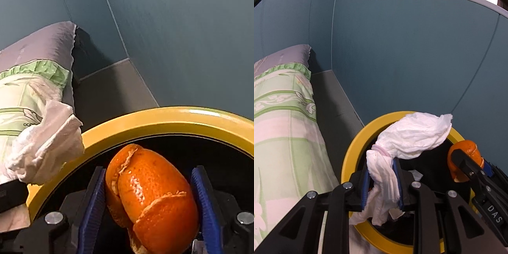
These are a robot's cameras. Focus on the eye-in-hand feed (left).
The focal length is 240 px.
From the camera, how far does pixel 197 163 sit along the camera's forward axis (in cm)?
24.0

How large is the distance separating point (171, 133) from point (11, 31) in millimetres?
1593

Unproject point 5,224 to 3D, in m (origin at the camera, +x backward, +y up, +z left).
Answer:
(-0.139, -0.067, 0.083)

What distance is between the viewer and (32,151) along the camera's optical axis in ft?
0.44

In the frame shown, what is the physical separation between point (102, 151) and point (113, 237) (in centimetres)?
13.8

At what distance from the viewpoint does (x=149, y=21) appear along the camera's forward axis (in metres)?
0.62

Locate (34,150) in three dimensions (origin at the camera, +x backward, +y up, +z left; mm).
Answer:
(-133, -14, 54)

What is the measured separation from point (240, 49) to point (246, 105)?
0.08 m

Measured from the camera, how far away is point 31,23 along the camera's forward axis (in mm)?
1423

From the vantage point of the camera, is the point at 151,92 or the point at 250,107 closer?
the point at 250,107

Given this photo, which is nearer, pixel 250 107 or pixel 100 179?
pixel 100 179

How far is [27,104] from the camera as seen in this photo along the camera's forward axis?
1.662 ft

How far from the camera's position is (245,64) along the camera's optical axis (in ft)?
0.79

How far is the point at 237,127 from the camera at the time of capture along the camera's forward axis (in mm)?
192

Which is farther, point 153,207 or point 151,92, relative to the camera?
point 151,92

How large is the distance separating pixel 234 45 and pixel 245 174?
14.7 cm

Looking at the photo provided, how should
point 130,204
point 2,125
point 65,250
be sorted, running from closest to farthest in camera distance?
point 65,250 → point 130,204 → point 2,125

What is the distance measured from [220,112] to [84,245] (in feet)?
0.58

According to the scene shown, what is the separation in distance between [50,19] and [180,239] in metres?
1.64

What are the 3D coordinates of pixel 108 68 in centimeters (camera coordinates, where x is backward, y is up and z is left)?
(-170.2, 41.9, 14.0)

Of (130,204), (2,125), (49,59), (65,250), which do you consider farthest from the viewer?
(49,59)

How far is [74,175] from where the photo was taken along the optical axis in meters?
0.25

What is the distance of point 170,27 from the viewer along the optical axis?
1.487 feet
